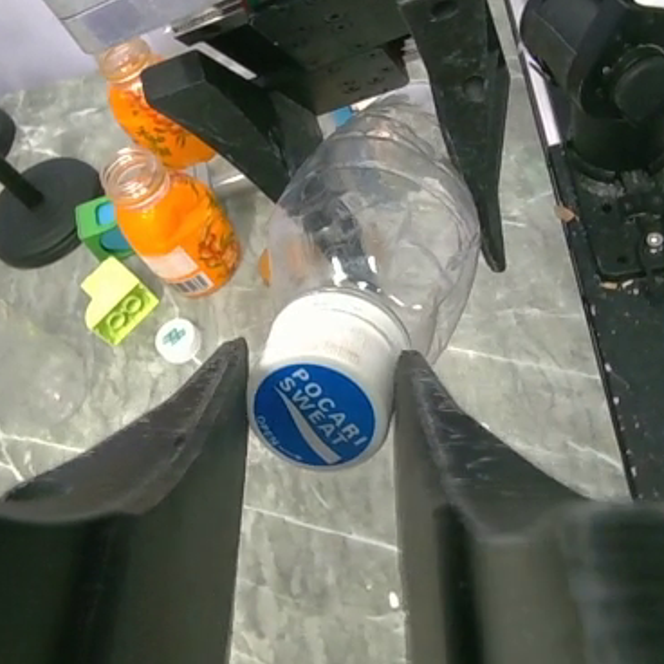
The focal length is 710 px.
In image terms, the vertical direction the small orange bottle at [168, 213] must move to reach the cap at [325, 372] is down.
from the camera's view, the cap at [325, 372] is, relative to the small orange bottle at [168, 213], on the right.
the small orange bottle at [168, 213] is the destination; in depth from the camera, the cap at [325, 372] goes farther
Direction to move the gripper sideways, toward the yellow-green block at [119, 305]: left.
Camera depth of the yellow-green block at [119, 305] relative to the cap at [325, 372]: farther.
